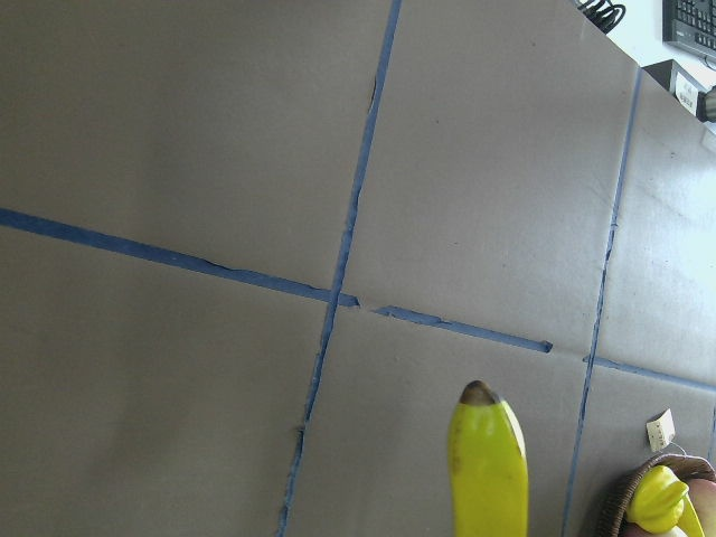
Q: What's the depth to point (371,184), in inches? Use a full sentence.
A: From the viewpoint of this photo, point (371,184) is 17.8 in away.
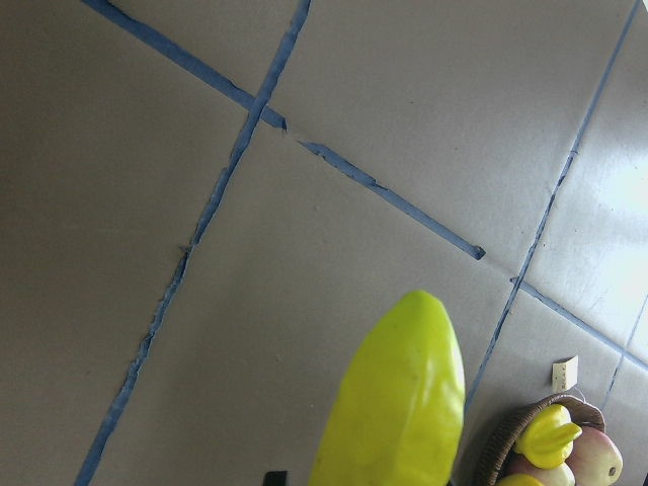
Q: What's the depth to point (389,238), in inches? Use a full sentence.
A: From the viewpoint of this photo, point (389,238) is 16.9 in away.
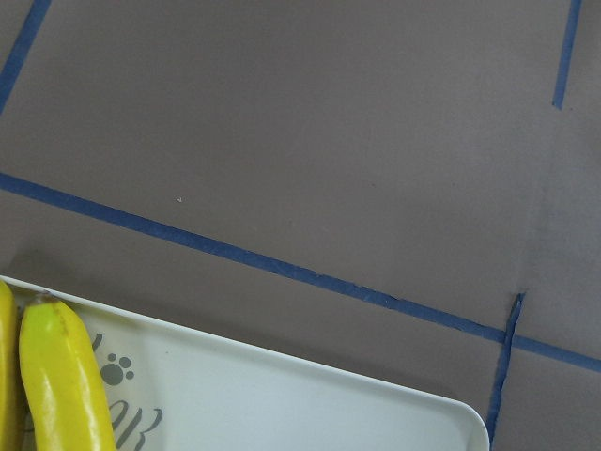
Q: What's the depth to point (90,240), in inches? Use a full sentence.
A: From the viewpoint of this photo, point (90,240) is 11.2 in away.
